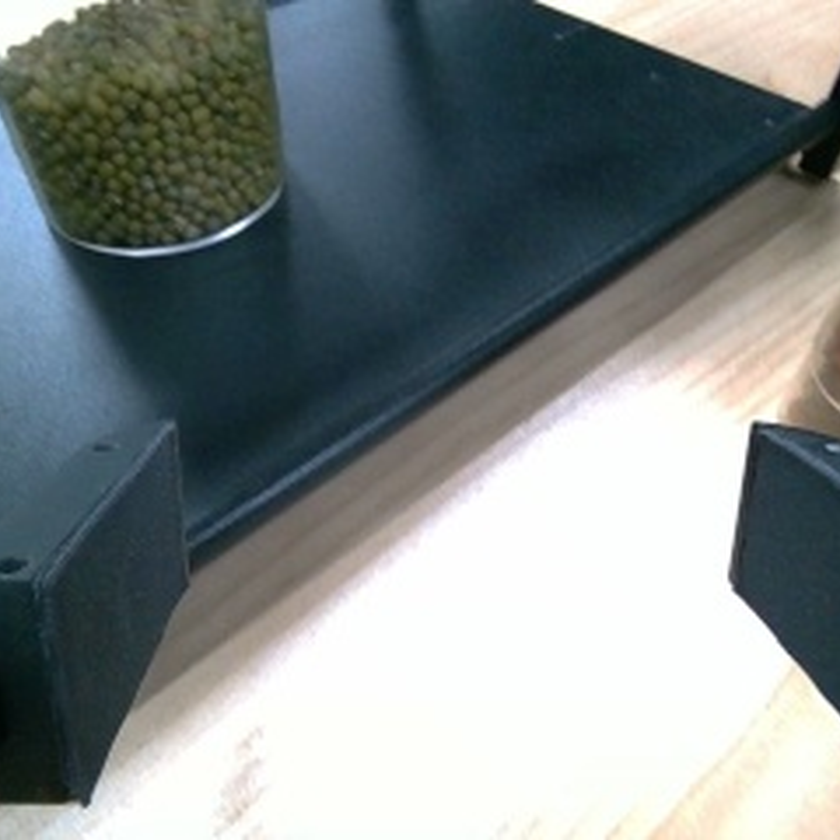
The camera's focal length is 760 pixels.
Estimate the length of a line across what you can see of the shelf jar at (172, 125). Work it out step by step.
Physical size ≈ 6.1 cm
Endpoints: (7, 132), (276, 122)
Size in the image = sqrt((276 - 7)^2 + (132 - 122)^2) = 269 px
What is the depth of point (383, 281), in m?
0.182
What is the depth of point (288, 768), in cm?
12.3
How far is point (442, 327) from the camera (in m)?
0.170
